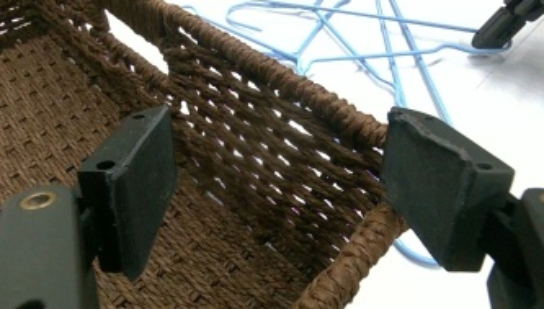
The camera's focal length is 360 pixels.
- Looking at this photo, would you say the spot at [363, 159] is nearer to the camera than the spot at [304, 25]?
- Yes
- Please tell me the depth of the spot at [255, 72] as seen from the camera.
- About 0.153 meters
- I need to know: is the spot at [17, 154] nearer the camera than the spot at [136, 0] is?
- No
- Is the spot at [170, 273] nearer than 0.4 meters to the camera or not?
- Yes
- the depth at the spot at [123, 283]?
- About 0.193 meters
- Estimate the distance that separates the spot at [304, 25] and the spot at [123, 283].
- About 0.317 meters
